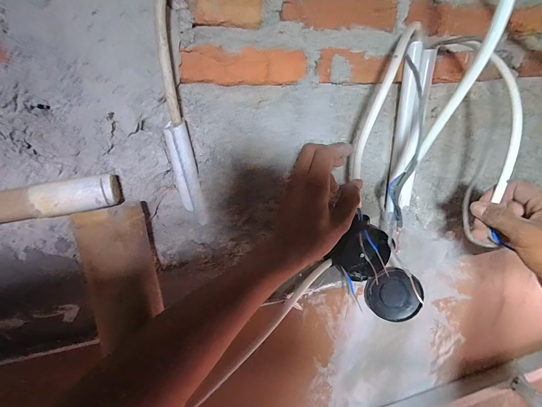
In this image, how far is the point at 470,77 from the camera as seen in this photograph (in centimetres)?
23.0

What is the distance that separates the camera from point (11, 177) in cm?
26.5

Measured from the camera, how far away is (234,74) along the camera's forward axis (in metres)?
0.325

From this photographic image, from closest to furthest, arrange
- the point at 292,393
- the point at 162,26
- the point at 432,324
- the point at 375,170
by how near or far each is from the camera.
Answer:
the point at 162,26, the point at 375,170, the point at 292,393, the point at 432,324

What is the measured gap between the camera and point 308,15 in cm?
32.7

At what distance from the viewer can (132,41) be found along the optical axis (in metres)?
0.284

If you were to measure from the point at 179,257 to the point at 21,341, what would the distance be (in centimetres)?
20.5

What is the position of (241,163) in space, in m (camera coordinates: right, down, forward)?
(-0.039, -0.053, 0.355)

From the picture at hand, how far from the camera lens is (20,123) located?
0.899 feet

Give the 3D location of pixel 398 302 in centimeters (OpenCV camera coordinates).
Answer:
(20.2, 15.7, 42.5)

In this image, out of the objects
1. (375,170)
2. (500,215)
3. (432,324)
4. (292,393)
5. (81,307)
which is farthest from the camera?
(432,324)

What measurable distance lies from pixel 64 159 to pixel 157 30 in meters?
0.168

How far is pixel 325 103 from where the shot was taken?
374 millimetres

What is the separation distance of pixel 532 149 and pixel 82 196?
0.730 meters

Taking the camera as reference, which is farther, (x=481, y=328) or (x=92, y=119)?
(x=481, y=328)

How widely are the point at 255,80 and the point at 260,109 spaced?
0.036 m

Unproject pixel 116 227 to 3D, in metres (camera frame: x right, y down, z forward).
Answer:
(-0.149, 0.024, 0.260)

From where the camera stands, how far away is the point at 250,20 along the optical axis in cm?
31.6

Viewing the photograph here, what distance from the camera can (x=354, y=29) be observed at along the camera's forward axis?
0.347 meters

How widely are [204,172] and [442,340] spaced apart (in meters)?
0.584

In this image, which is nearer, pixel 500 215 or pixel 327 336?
pixel 500 215

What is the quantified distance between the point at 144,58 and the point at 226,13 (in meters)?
0.105
